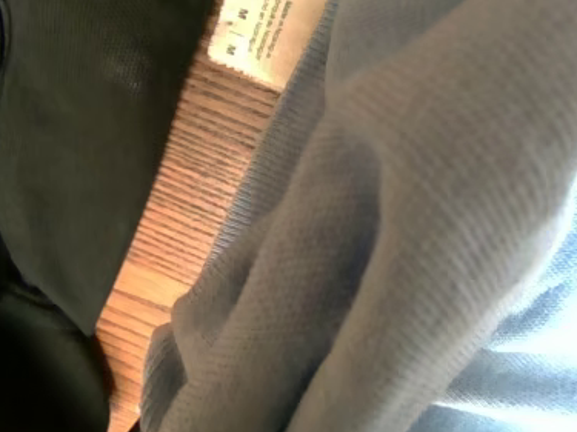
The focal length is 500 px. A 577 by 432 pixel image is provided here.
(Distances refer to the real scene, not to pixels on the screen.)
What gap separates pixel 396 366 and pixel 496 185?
1.03 inches

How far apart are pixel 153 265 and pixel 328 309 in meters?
0.101

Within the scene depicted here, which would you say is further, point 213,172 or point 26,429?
point 26,429

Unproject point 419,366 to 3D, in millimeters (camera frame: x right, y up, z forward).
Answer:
(17, -20, 66)

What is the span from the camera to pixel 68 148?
130 mm

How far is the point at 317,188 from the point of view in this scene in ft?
0.246

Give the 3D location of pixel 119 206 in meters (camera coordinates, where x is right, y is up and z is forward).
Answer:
(-0.050, 0.003, 0.144)

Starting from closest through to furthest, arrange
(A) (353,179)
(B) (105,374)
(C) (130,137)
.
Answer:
(A) (353,179) < (C) (130,137) < (B) (105,374)

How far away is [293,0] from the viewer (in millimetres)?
110

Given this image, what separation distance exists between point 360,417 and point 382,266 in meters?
0.020

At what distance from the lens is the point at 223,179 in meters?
0.138

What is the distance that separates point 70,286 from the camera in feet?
0.527

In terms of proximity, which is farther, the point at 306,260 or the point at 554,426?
the point at 554,426

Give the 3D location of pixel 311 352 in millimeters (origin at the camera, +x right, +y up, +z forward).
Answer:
(3, -20, 74)

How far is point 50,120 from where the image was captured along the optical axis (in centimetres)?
12.5

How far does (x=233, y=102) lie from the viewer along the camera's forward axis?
12.6 cm

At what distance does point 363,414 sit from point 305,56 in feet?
0.241

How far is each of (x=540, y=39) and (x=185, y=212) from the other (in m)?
0.106

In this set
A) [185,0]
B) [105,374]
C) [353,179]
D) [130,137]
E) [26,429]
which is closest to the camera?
[353,179]

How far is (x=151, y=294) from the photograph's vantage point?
16.9cm

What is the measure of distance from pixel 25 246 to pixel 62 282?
1.7cm

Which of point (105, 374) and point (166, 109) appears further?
point (105, 374)

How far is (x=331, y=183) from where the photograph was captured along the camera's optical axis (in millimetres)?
74
